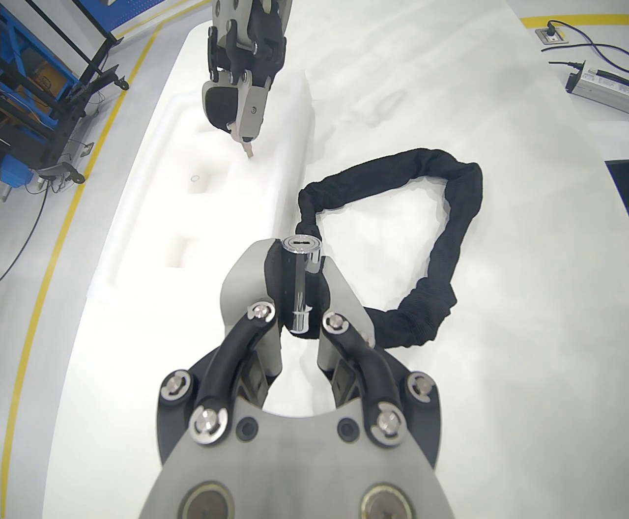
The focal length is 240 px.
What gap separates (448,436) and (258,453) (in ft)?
0.579

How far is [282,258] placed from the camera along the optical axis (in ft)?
0.362

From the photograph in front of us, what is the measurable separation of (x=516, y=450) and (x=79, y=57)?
382.9cm

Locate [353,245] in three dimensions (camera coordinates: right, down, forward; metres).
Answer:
(0.052, -0.019, 0.231)

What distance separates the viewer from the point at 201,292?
21.9cm

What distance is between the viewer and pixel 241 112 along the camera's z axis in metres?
0.198

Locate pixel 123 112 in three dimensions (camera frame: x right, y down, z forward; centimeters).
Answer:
(-141.6, -121.4, 176.8)

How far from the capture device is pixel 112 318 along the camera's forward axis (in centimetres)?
28.0

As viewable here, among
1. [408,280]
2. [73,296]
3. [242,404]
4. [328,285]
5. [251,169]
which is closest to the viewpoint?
[242,404]

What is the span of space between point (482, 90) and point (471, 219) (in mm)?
188

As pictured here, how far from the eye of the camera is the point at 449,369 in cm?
17.5

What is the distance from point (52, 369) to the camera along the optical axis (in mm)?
1118

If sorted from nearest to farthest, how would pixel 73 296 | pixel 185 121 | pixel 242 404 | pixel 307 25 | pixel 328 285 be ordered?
1. pixel 242 404
2. pixel 328 285
3. pixel 185 121
4. pixel 307 25
5. pixel 73 296

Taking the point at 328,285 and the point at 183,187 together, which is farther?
the point at 183,187

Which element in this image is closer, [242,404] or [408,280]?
[242,404]

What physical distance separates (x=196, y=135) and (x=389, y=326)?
32.2 centimetres

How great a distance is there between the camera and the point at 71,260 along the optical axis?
4.451 feet

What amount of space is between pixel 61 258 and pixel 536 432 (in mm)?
2097

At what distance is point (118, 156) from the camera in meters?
1.567

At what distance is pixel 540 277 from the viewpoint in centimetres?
17.8

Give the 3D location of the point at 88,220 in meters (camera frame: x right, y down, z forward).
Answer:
(-1.357, -0.283, 1.431)

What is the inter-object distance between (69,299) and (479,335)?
1809 mm

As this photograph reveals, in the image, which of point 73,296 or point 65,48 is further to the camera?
point 65,48
